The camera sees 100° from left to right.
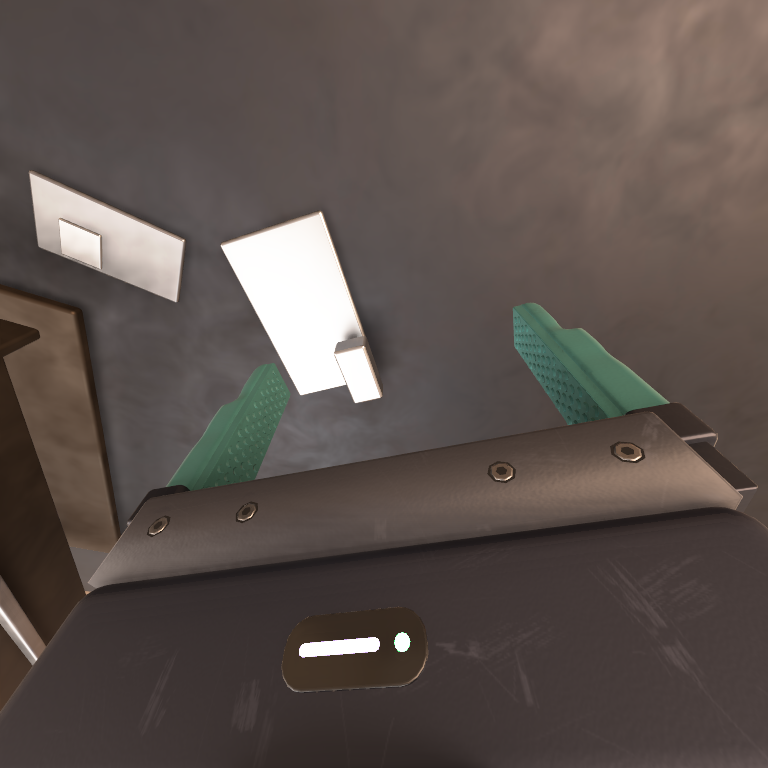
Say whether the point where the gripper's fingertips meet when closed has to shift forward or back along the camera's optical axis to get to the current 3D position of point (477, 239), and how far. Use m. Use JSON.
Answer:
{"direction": "forward", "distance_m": 0.109}

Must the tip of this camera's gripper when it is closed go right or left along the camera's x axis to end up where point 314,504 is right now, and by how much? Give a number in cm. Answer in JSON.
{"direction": "left", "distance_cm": 1.7}

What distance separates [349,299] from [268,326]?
0.267ft

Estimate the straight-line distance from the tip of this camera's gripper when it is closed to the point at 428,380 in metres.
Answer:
0.193

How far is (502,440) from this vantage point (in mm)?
63

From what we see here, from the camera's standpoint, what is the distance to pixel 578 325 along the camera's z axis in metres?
0.303

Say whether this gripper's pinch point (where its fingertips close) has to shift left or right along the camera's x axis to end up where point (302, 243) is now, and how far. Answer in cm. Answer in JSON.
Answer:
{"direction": "left", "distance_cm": 6.9}

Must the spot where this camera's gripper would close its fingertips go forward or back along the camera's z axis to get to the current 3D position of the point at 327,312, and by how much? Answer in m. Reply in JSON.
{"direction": "forward", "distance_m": 0.140}

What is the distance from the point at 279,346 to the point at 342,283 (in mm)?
90

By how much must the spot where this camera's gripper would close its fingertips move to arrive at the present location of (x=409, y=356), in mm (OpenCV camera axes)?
(22, -14, 172)

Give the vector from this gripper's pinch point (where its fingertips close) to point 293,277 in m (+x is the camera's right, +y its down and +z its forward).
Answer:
(-0.081, -0.077, 0.123)

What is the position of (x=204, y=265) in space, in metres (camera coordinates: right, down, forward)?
(-0.154, -0.101, 0.276)

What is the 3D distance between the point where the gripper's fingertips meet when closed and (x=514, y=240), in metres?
0.181

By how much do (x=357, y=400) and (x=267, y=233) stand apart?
6.34 inches

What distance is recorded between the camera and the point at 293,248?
0.858ft

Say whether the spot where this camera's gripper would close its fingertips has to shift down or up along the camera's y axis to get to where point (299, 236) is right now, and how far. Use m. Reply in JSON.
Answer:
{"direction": "up", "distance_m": 0.103}

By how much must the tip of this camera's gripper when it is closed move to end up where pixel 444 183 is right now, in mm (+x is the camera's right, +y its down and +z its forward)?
(41, -135, 88)

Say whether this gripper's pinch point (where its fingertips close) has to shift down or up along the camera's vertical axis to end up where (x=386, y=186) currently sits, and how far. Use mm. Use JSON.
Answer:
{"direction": "up", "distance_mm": 134}

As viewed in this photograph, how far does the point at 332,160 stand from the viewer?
23.3cm

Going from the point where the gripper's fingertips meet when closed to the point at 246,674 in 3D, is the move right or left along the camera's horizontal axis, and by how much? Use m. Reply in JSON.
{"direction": "left", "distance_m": 0.022}
